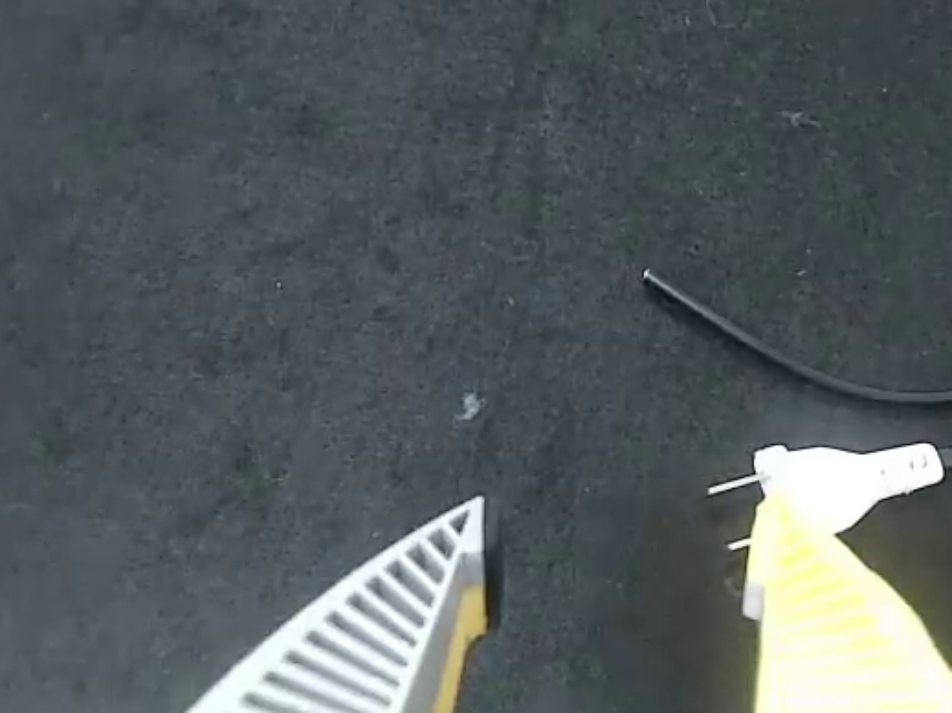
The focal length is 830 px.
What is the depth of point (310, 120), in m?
0.214
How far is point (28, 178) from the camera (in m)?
0.209
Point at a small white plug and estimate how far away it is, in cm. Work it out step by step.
Location: (831, 486)
Edge pixels: (764, 489), (920, 487)
Span in the image = √((920 - 764)² + (489 - 487)²) = 156 px
Real span ≈ 3.6 cm
Distance = focal length · real span / span in the image = 830 · 3.6 / 156 = 19.2 cm
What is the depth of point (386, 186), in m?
0.209
